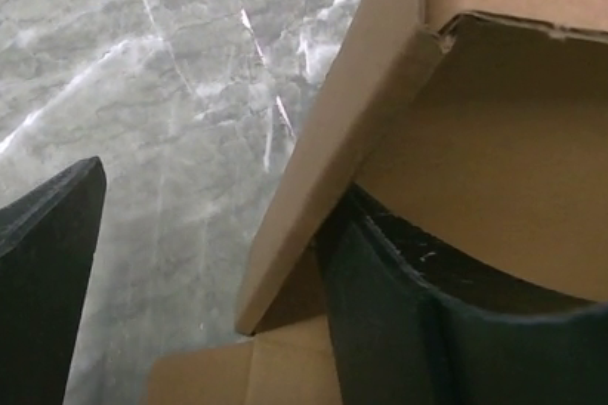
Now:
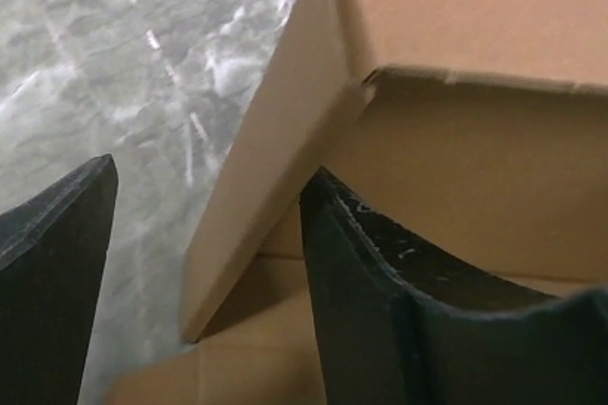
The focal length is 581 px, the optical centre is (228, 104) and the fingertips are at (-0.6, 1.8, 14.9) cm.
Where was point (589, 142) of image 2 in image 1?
out of view
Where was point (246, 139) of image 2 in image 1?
[315, 117]
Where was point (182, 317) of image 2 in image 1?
[239, 306]
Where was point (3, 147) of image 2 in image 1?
[84, 110]
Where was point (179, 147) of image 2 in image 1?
[260, 129]
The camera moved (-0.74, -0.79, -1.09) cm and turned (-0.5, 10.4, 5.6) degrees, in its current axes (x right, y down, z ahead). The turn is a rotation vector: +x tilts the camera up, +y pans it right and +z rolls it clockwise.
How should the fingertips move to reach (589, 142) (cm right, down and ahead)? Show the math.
Match in image 1: out of view, so can't triangulate
Depth by eye ≈ 13.7 cm
Right of the camera = (x - centre x) · depth / focal length = (589 - 228) · 13.7 / 581 = 8.5 cm
Down from the camera = (y - centre y) · depth / focal length = (142 - 104) · 13.7 / 581 = 0.9 cm
From the fingertips = (right, down, depth) - fingertips = (8.5, 0.9, 13.7) - (-0.6, 1.8, 14.9) = (9.1, -0.9, -1.2) cm
Would closing now pinch that exact spot? no
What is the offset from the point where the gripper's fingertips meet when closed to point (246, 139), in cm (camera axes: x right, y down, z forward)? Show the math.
Match in image 1: (315, 117)
Lens distortion: small
Corrected for the turn = (315, 117) rotated by (0.5, -10.4, -5.6) degrees = (210, 108)
Disparity in x = 210 - 246 = -36 px
Pixels from centre = 210 - 228 = -18 px
Depth = (focal length · move right - pixels from centre · move ahead) / disparity = (581 · (-0.74) - (-18) · (-1.09)) / (-36) = (-429.94 - 19.62) / (-36) = -449.56 / (-36) = 12.5 cm
Right of the camera = (x - centre x) · depth / focal length = (246 - 228) · 12.5 / 581 = 0.4 cm
Down from the camera = (y - centre y) · depth / focal length = (139 - 104) · 12.5 / 581 = 0.8 cm
From the fingertips = (right, down, depth) - fingertips = (0.4, 0.8, 12.5) - (-0.6, 1.8, 14.9) = (1.0, -1.0, -2.4) cm
Would closing now pinch that exact spot? no
